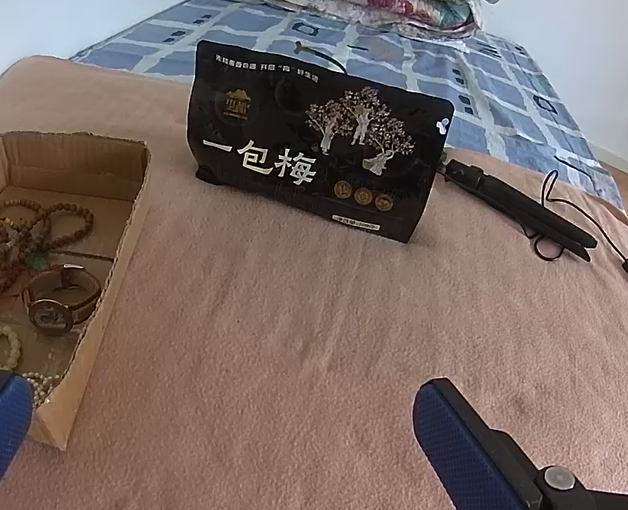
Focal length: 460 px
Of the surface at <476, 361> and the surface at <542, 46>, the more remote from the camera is the surface at <542, 46>.
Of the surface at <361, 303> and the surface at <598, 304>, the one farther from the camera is the surface at <598, 304>.
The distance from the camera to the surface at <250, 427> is 28 cm.
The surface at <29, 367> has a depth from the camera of 26 cm.
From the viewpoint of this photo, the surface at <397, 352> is 35 cm away.
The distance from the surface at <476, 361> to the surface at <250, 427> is 19 cm.
